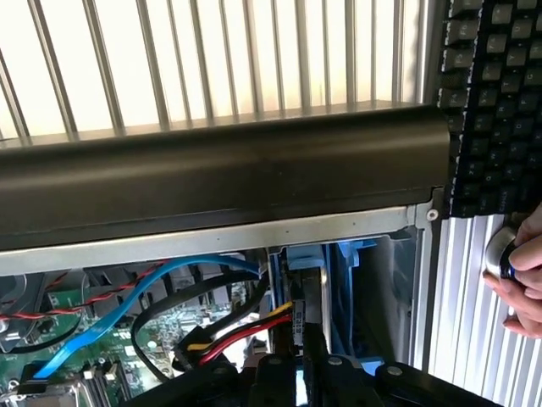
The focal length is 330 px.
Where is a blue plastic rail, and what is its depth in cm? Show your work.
Position in the image: (306, 255)
Endpoints: (286, 259), (323, 255)
Size in pixels = sqrt((323 - 286)^2 + (259 - 255)^2) = 37 px
True size: about 1.7 cm
Depth = focal length * true size / size in pixels = 330 * 1.7 / 37 = 15.2 cm
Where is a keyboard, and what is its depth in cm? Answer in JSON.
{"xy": [499, 101], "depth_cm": 26.4}
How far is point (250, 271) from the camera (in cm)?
21.0
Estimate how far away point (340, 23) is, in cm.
26.8
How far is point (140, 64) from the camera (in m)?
0.268
